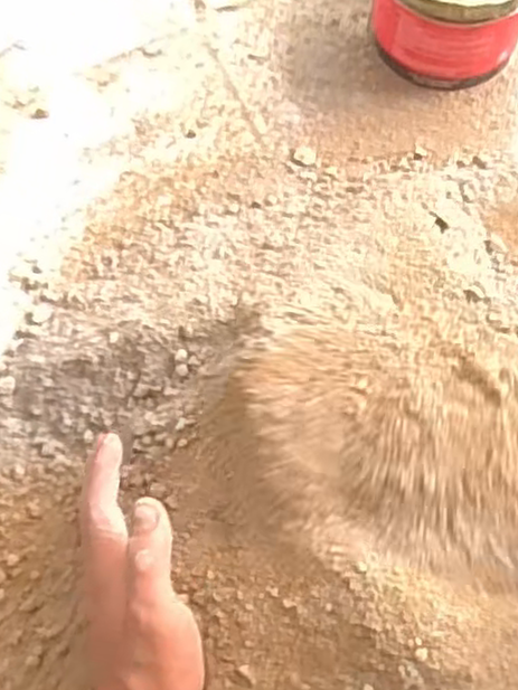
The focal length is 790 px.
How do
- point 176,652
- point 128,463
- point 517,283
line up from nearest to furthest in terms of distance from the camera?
point 176,652 < point 128,463 < point 517,283

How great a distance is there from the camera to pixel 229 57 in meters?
0.673

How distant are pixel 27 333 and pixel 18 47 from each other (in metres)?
0.252

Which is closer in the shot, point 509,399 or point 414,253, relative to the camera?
point 509,399

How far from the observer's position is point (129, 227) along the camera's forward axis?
2.049 ft

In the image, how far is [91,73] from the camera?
0.672m

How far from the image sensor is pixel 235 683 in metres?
0.440

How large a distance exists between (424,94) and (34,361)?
1.238 ft

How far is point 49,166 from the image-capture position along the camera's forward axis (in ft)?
2.129

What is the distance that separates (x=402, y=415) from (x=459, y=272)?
0.179 metres

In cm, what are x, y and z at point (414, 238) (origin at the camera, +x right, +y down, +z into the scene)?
(11.2, -7.6, 56.3)

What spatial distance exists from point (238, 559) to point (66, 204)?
1.070 feet

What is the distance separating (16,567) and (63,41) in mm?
424

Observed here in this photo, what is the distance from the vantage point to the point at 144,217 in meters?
0.627

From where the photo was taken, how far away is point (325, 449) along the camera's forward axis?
1.420ft

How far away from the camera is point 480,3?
563 millimetres

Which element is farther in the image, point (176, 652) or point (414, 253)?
point (414, 253)

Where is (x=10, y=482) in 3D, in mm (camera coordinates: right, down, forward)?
(-176, 99, 573)

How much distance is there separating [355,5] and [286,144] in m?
0.149

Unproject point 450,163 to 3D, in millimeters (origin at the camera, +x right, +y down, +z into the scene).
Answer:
(152, -143, 622)

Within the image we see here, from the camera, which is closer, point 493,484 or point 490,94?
point 493,484

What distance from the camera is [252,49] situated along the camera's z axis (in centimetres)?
67.5

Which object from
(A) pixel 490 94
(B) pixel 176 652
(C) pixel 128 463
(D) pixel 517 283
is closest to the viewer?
(B) pixel 176 652
